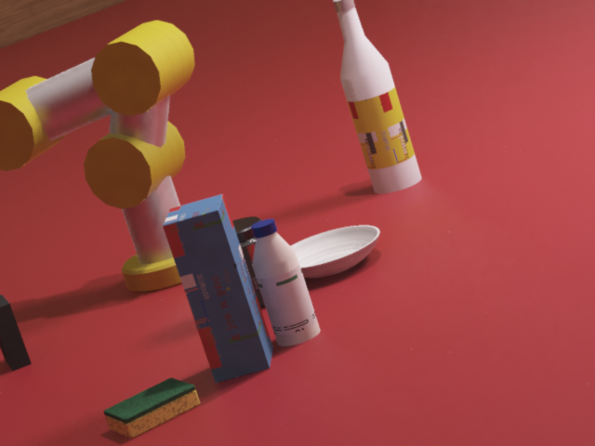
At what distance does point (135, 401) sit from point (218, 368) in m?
0.11

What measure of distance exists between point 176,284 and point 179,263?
1.644ft

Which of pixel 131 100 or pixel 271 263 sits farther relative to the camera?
pixel 131 100

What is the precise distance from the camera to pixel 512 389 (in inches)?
74.01

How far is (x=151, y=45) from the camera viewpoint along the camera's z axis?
8.355ft

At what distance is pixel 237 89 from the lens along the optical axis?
401.1cm

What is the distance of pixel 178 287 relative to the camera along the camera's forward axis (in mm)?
2628

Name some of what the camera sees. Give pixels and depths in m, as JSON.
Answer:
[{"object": "bottle", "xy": [283, 286], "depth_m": 2.207}]

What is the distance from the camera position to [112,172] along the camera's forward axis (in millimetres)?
2611

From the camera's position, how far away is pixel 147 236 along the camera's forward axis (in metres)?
2.65

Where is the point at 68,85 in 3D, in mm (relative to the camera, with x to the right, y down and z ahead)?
(-326, -195, 2593)

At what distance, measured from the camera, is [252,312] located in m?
2.16

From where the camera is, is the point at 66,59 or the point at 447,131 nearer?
the point at 447,131

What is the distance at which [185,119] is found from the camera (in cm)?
386.0

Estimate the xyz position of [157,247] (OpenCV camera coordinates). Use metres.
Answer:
(-0.203, 0.036, 2.651)

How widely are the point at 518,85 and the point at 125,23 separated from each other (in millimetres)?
2674

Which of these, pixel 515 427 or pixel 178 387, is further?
pixel 178 387

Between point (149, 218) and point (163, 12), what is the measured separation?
3.12 m
